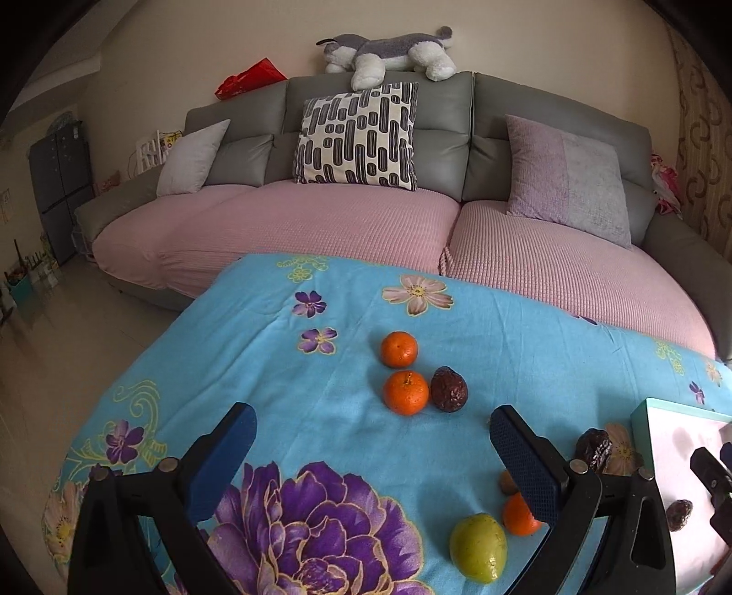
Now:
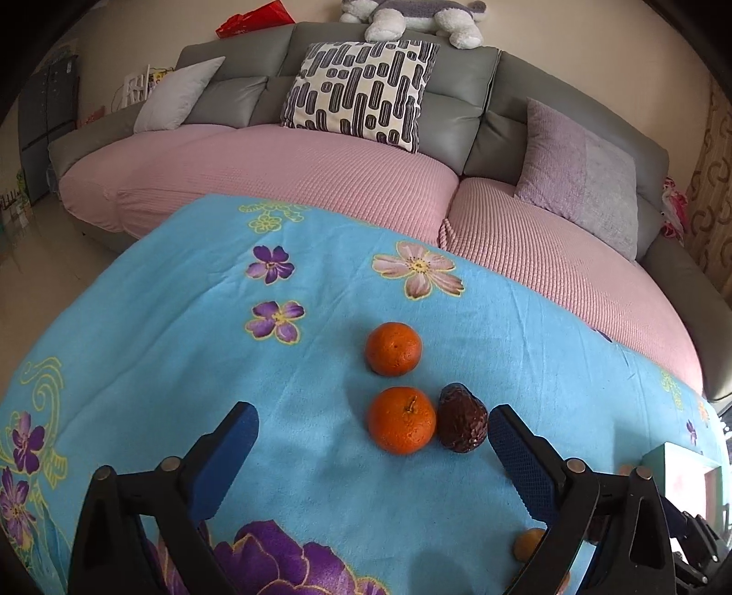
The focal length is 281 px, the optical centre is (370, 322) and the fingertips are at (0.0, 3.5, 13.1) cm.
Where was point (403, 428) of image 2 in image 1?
[403, 394]
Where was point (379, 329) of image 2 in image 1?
[387, 337]
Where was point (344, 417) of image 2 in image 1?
[369, 396]
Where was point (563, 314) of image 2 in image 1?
[543, 309]
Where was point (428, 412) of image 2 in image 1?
[421, 383]
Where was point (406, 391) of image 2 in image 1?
[406, 372]
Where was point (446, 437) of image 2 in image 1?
[437, 400]
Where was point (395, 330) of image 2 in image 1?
[397, 335]
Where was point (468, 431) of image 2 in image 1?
[449, 392]
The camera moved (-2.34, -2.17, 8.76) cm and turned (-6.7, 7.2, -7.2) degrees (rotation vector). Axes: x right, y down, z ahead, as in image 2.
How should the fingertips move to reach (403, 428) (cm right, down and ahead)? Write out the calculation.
Same point in image 1: (403, 394)
Lens distortion: small
Without the rotation = (403, 394) rotated by (6.7, -7.2, 7.2) degrees = (360, 361)
Shift in y = 361 − 428 = -67 px
Pixels from centre = 361 − 322 = 39 px
Depth = (focal length × move down − pixels from centre × move ahead) / shift = (281 × (-2.17) − 39 × 8.76) / (-67) = (-609.77 − 341.64) / (-67) = -951.41 / (-67) = 14.2 cm
Right of the camera ≈ 1.7 cm
Down from the camera ≈ 5.6 cm
From the fingertips = (right, down, depth) − fingertips = (1.7, 5.6, 14.2) − (0.0, 3.5, 13.1) = (1.7, 2.1, 1.1) cm
Would closing now pinch that exact spot? no
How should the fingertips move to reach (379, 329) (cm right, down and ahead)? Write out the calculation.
Same point in image 1: (387, 337)
Lens distortion: small
Without the rotation = (387, 337) rotated by (6.7, -7.2, 7.2) degrees = (352, 304)
Shift in x = 352 − 379 = -27 px
Pixels from centre = 352 − 370 = -18 px
Depth = (focal length × move right − pixels from centre × move ahead) / shift = (281 × (-2.34) − (-18) × 8.76) / (-27) = (-657.54 − (-157.68)) / (-27) = -499.86 / (-27) = 18.5 cm
Right of the camera = (x − centre x) × depth / focal length = (379 − 370) × 18.5 / 281 = 0.6 cm
Down from the camera = (y − centre y) × depth / focal length = (329 − 322) × 18.5 / 281 = 0.5 cm
From the fingertips = (right, down, depth) − fingertips = (0.6, 0.5, 18.5) − (0.0, 3.5, 13.1) = (0.6, -3.0, 5.4) cm
Would closing now pinch that exact spot? no
